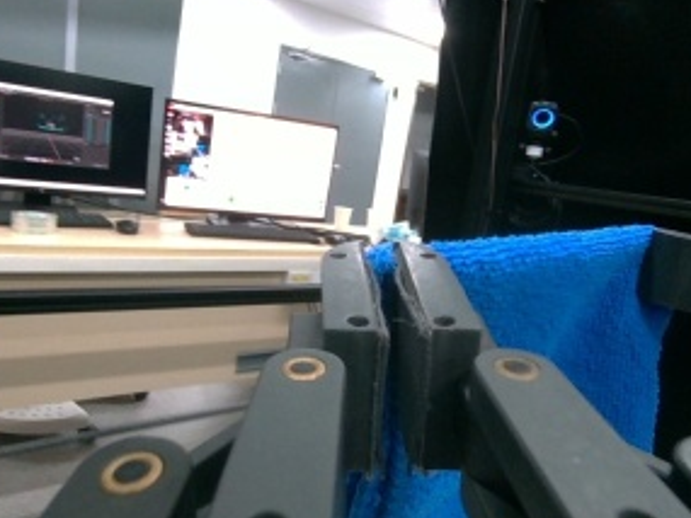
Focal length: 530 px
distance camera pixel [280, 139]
1831 mm

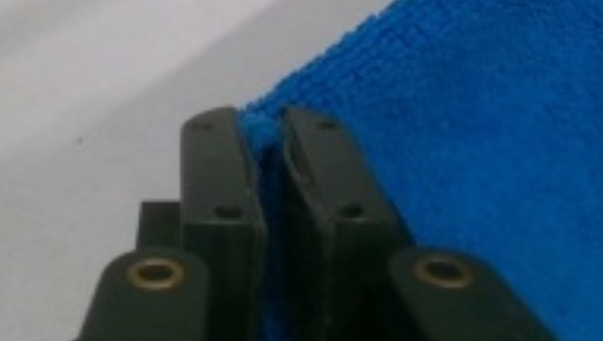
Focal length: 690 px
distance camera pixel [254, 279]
80 mm

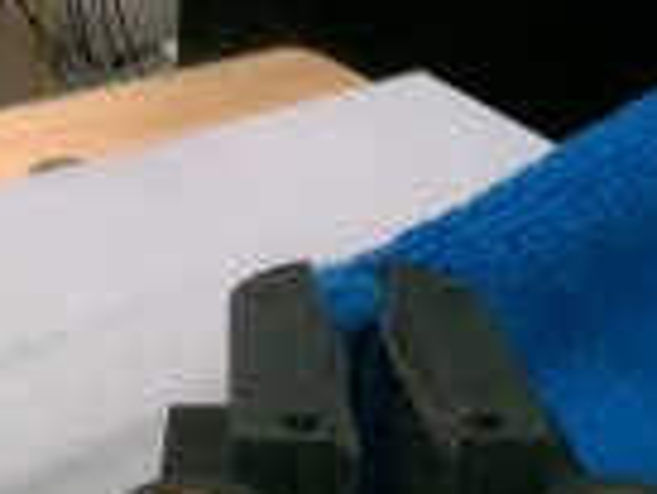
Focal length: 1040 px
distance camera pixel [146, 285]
432 mm

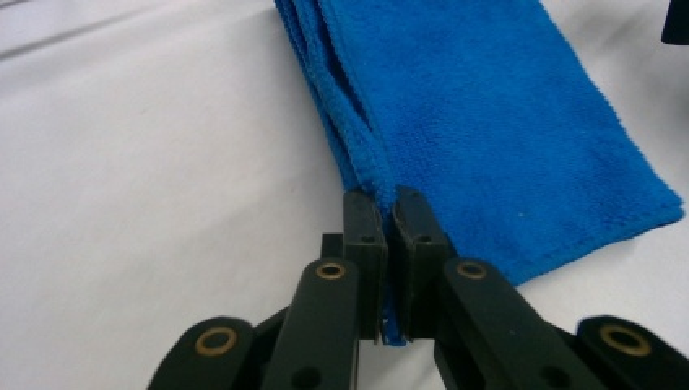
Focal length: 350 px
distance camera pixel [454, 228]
116 mm

